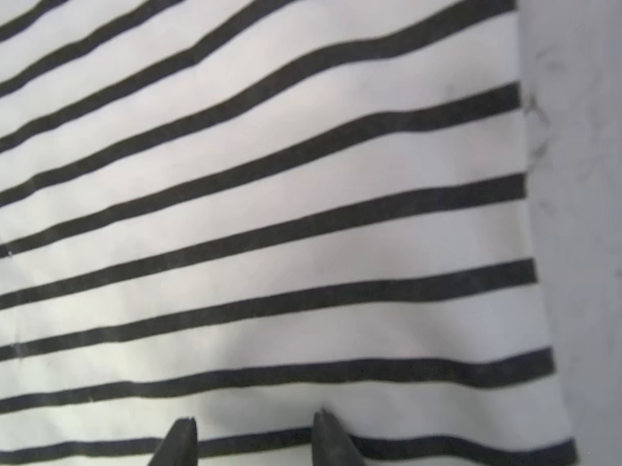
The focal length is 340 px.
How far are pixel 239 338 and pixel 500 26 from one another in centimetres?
10.0

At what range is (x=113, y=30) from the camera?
10.4 cm

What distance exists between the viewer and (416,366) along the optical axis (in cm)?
9.4

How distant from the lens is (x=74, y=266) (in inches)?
4.29

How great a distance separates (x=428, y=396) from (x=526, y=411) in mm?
21

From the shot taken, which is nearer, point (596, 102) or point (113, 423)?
point (596, 102)

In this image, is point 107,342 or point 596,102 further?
point 107,342

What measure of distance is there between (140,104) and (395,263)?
0.292 ft

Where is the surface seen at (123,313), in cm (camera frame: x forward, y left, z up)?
(10.7, 6.3, -2.6)

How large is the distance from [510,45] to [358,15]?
3.6cm

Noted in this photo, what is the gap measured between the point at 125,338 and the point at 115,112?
7.1 centimetres

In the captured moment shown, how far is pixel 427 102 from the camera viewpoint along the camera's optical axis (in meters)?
0.091

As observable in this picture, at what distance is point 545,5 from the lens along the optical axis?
0.289ft

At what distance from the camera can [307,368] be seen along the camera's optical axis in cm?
9.9

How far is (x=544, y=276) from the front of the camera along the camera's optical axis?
9.0 centimetres

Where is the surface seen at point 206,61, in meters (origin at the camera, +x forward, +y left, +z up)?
(0.099, 0.031, 0.048)

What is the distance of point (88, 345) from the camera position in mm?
109

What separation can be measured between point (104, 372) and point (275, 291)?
6.9 centimetres

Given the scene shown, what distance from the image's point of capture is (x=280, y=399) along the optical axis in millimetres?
100

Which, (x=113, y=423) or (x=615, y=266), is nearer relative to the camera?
(x=615, y=266)

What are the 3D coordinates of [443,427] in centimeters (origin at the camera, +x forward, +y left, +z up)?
(9.4, -3.3, -4.7)
